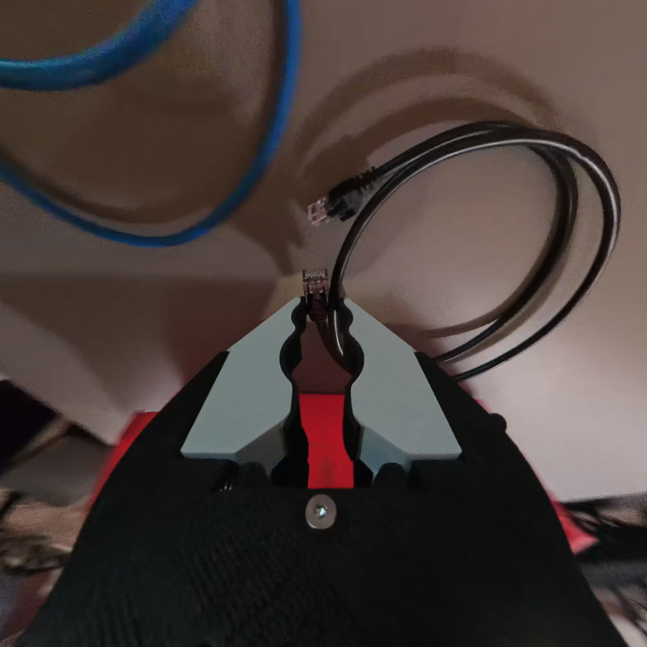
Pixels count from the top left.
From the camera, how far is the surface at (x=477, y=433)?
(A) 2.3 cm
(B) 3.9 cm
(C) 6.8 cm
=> (C)
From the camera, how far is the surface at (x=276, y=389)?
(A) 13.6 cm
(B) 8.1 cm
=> (B)
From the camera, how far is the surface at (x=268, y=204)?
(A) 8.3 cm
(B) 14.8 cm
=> (B)
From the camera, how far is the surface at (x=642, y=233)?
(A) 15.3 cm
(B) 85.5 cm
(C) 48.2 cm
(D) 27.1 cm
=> (A)
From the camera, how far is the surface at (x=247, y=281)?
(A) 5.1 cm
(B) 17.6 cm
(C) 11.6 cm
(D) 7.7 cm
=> (B)
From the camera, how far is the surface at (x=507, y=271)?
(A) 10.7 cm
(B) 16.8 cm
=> (B)
